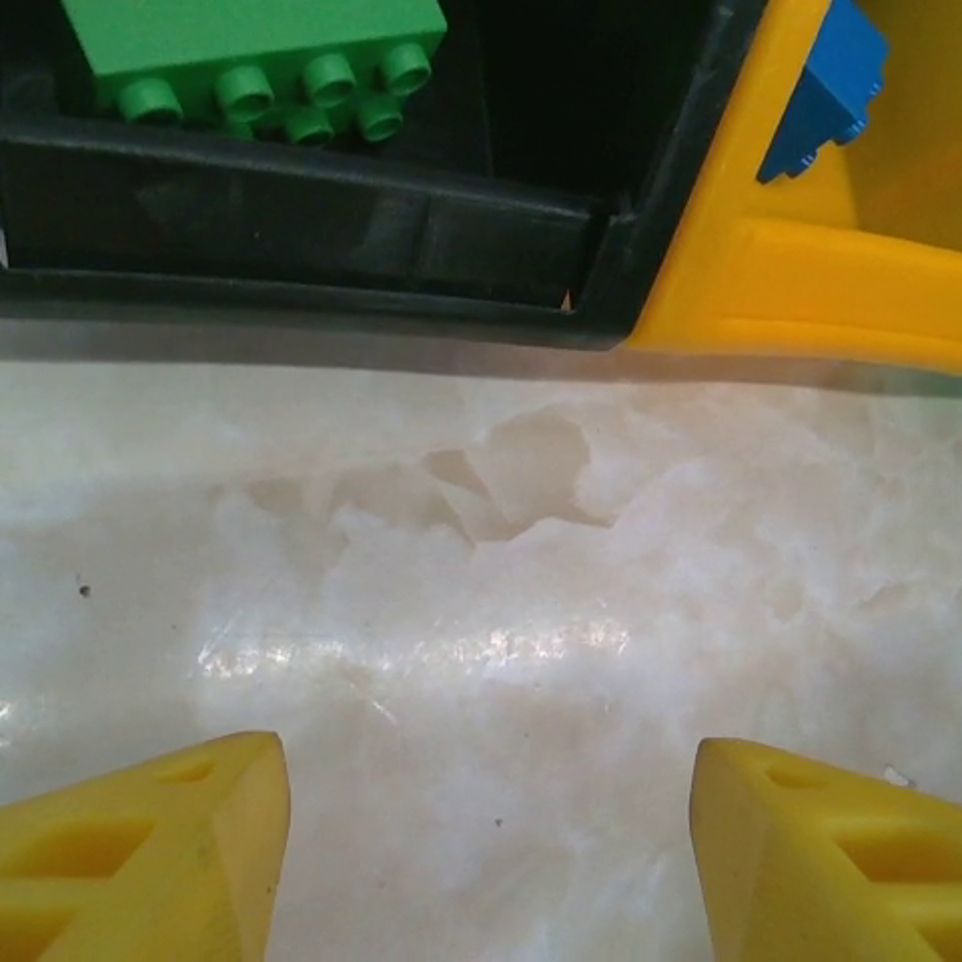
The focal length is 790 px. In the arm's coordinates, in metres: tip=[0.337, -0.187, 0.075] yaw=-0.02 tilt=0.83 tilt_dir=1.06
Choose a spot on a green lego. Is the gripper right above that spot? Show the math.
Green lego: pixel (303, 69)
Spot straight below the gripper: (342, 744)
Offset right in the picture ≈ -0.023 m
Offset up in the picture ≈ 0.115 m
Picture right, in the arm's axes = (cos(yaw), sin(yaw)) = (cos(-0.02), sin(-0.02)) = (1.000, -0.020)
Picture up, in the arm's axes = (-sin(yaw), cos(yaw)) = (0.020, 1.000)
Move = offset right * picture right + offset up * picture up = -0.023 * (1.000, -0.020) + 0.115 * (0.020, 1.000) = (-0.021, 0.115) m
New position = tip + move = (0.337, -0.187) + (-0.021, 0.115) = (0.316, -0.072) m
Length of the move = sqrt((-0.021)^2 + 0.115^2) = 0.117 m
Lined up (within 0.02 m)? 0.117 >= 0.02, so no
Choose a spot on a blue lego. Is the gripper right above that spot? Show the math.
Blue lego: pixel (842, 79)
Spot straight below the gripper: (342, 744)
Offset right in the picture ≈ 0.104 m
Offset up in the picture ≈ 0.155 m
Picture right, in the arm's axes = (cos(yaw), sin(yaw)) = (cos(-0.02), sin(-0.02)) = (1.000, -0.020)
Picture up, in the arm's axes = (-sin(yaw), cos(yaw)) = (0.020, 1.000)
Move = offset right * picture right + offset up * picture up = 0.104 * (1.000, -0.020) + 0.155 * (0.020, 1.000) = (0.107, 0.153) m
New position = tip + move = (0.337, -0.187) + (0.107, 0.153) = (0.444, -0.034) m
Length of the move = sqrt(0.107^2 + 0.153^2) = 0.187 m
Lined up (within 0.02 m)? 0.187 >= 0.02, so no
